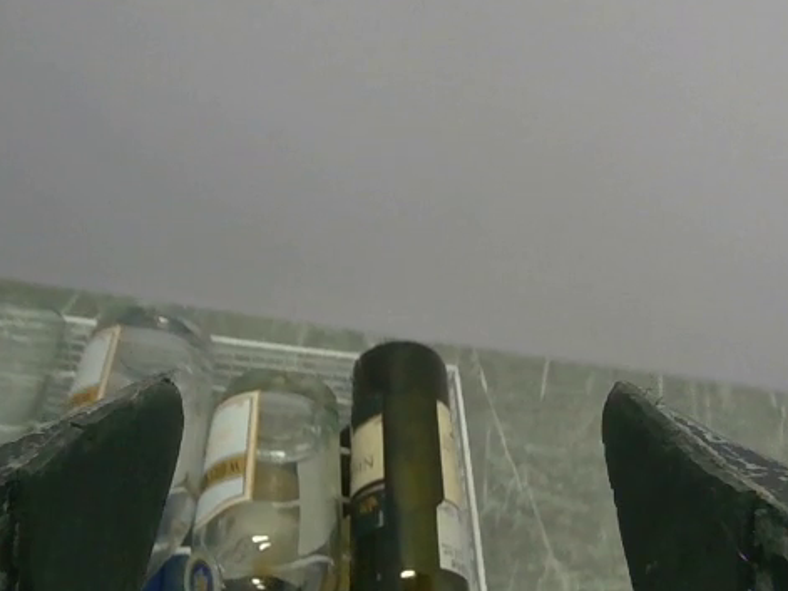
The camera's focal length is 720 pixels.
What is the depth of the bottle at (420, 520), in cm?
45.6
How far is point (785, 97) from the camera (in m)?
0.630
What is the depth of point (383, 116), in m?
0.621
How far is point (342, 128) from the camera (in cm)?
62.7
